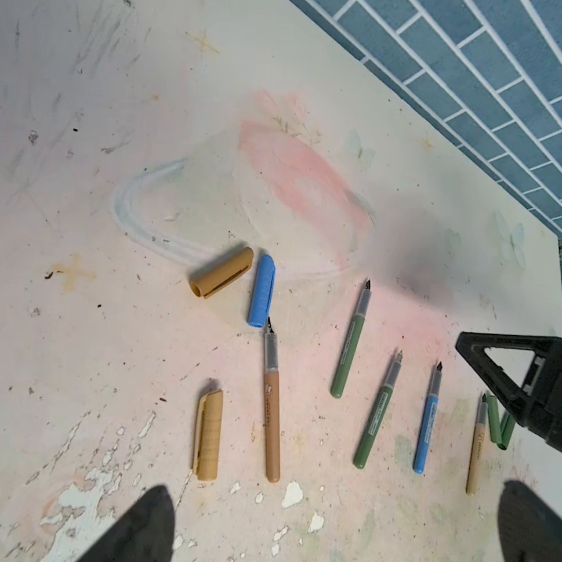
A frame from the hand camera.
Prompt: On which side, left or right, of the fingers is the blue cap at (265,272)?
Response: left

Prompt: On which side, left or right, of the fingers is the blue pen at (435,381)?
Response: right

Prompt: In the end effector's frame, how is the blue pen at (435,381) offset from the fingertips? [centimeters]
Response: right 11.8, down 23.3 and forward 29.2

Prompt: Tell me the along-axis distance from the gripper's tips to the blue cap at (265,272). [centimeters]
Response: 23.0

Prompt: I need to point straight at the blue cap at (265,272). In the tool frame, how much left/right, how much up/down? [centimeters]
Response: left 6.0 and down 6.5

